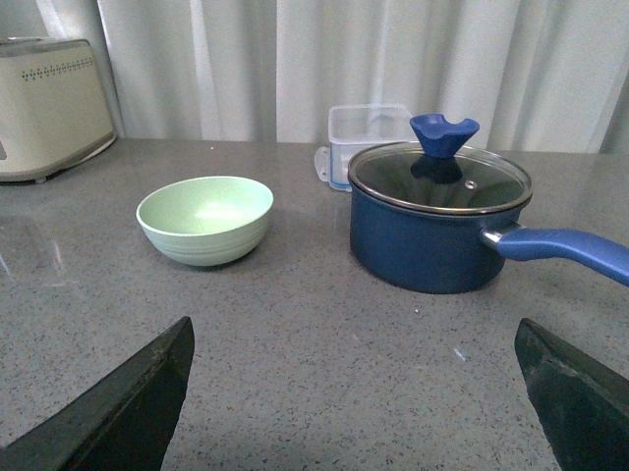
Question: Which wording, closer to or farther from, turns 'the blue handle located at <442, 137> is ___ the lens than the cream toaster' into a correct statement? Format: JSON
Answer: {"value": "closer to"}

Question: In a largest-first ranking, would it be wrong to place the green bowl located at <203, 221> ahead of the blue handle? Format: JSON
Answer: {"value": "no"}

Question: If a marble started at the cream toaster and rolled straight toward the left edge of the photo, would it cross the photo's centre line? Format: JSON
Answer: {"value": "no"}

Question: The left gripper takes the green bowl located at <203, 221> and the right gripper takes the blue handle, both held across their width. Which gripper is opened further, right arm or left arm? Format: JSON
Answer: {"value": "left arm"}

Question: Is it wrong to say the blue handle isn't to the right of the cream toaster? Format: JSON
Answer: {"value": "yes"}

